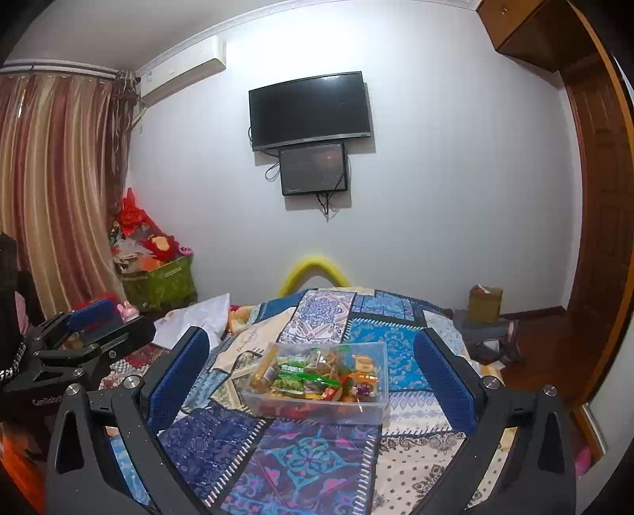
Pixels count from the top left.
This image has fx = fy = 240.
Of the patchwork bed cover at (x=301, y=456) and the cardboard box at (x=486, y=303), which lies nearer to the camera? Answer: The patchwork bed cover
